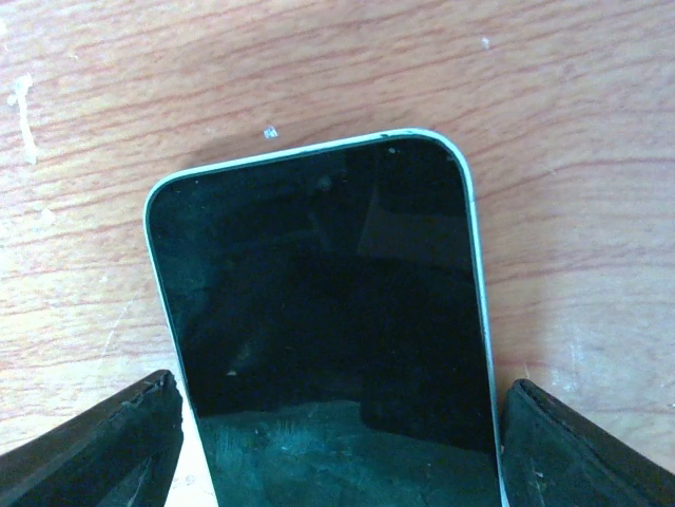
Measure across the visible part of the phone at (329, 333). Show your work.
True size ≈ 7.0 cm
Opposite edges: (177, 354), (487, 313)
Apparent size = √((487 - 177)² + (354 - 313)²) = 313 px
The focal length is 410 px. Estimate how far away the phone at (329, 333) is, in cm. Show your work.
Distance from the camera = focal length × true size / apparent size = 410 × 7.0 / 313 = 9.2 cm
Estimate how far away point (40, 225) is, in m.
0.107
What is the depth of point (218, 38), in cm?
9.1
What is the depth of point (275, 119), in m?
0.092
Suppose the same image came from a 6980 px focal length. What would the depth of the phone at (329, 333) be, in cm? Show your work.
Distance from the camera = focal length × true size / apparent size = 6980 × 7.0 / 313 = 156.1 cm
